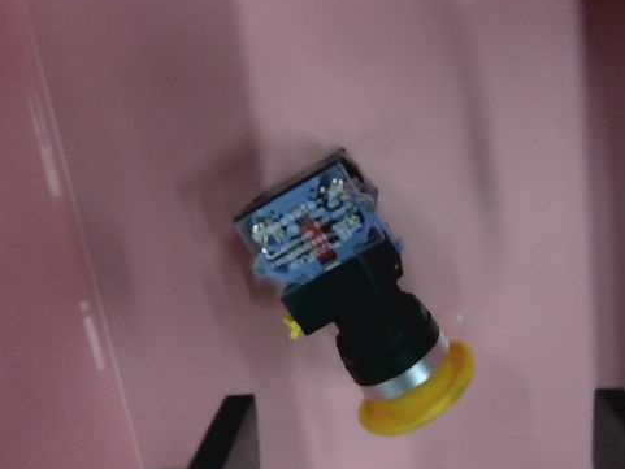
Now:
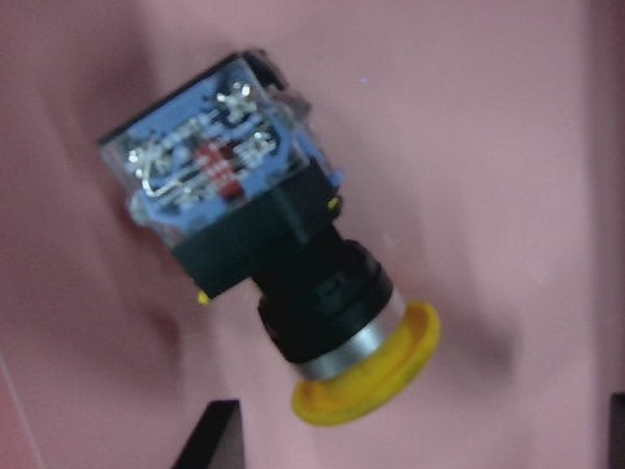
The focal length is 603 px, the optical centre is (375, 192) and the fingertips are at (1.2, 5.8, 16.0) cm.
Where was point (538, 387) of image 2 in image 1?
[550, 412]
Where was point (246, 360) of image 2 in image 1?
[315, 382]
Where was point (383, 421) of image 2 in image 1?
[430, 433]
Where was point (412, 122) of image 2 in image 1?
[454, 202]
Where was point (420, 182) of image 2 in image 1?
[459, 248]
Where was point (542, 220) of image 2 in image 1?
[553, 280]
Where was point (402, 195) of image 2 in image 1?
[445, 257]
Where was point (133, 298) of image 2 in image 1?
[229, 331]
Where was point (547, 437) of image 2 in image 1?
[558, 453]
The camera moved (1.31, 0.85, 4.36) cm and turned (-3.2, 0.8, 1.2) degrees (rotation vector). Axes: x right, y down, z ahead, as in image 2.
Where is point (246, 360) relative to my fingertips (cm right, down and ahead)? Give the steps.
In image 1: (315, 382)
Lens distortion: small
With the camera's turn undone = (315, 382) rotated by (3.2, -0.8, -1.2) degrees = (311, 347)
Parallax in x = 311 - 246 = 65 px
Pixels from centre = 311 - 375 = -64 px
Depth = (focal length * move right - pixels from centre * move ahead) / parallax = (603 * 1.31 - (-64) * 4.36) / 65 = (789.93 - (-279.04)) / 65 = 1068.97 / 65 = 16.4 cm
Right of the camera = (x - centre x) * depth / focal length = (246 - 375) * 16.4 / 603 = -3.5 cm
Down from the camera = (y - centre y) * depth / focal length = (360 - 192) * 16.4 / 603 = 4.6 cm
Offset = (right, down, depth) - fingertips = (-3.5, 4.6, 16.4) - (1.2, 5.8, 16.0) = (-4.7, -1.2, 0.4) cm
Is that point where the fingertips would close? maybe
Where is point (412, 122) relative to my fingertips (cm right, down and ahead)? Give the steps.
In image 1: (454, 202)
Lens distortion: small
With the camera's turn undone = (454, 202) rotated by (3.2, -0.8, -1.2) degrees = (445, 167)
Parallax in y = 167 - 122 = 45 px
Pixels from centre = 167 - 192 = -25 px
Depth = (focal length * move down - pixels from centre * move ahead) / parallax = (603 * 0.85 - (-25) * 4.36) / 45 = (512.55 - (-109)) / 45 = 621.55 / 45 = 13.8 cm
Right of the camera = (x - centre x) * depth / focal length = (412 - 375) * 13.8 / 603 = 0.8 cm
Down from the camera = (y - centre y) * depth / focal length = (122 - 192) * 13.8 / 603 = -1.6 cm
Offset = (right, down, depth) - fingertips = (0.8, -1.6, 13.8) - (1.2, 5.8, 16.0) = (-0.4, -7.4, -2.2) cm
Is that point where the fingertips would close? no
